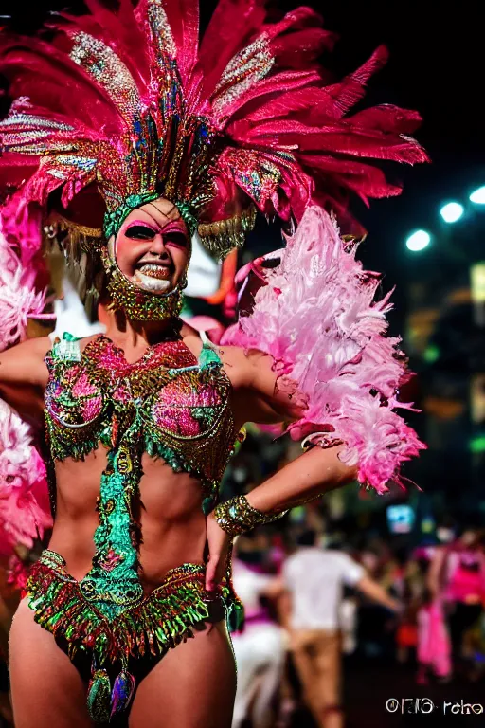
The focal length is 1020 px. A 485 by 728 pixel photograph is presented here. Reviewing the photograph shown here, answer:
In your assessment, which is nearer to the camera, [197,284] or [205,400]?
[205,400]

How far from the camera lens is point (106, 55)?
2.68m

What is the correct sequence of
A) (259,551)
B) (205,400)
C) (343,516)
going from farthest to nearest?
1. (343,516)
2. (259,551)
3. (205,400)

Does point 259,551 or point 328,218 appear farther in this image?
point 259,551

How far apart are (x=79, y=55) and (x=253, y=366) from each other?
0.94m

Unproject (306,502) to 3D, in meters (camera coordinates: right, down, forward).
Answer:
(0.16, 0.36, 2.60)

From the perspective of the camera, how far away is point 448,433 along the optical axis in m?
12.4

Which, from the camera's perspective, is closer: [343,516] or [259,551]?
[259,551]

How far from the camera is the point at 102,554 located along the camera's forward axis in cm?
244

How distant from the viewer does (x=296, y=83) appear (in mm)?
2721

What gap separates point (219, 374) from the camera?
2.59 metres

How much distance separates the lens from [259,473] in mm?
4863

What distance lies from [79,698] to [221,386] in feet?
2.71

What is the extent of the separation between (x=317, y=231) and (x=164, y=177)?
0.43 meters

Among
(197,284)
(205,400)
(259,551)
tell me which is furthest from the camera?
(259,551)

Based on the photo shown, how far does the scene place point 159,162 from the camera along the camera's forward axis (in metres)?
2.59

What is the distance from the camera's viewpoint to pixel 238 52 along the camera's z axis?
2.74m

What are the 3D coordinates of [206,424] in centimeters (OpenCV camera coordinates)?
(-9, 15, 251)

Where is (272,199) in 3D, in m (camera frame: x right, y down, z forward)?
(0.08, -0.44, 2.70)

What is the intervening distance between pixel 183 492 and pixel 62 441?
1.07 feet

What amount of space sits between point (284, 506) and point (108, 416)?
49 cm

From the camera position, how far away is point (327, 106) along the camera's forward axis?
2746 millimetres

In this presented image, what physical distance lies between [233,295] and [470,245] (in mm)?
5264
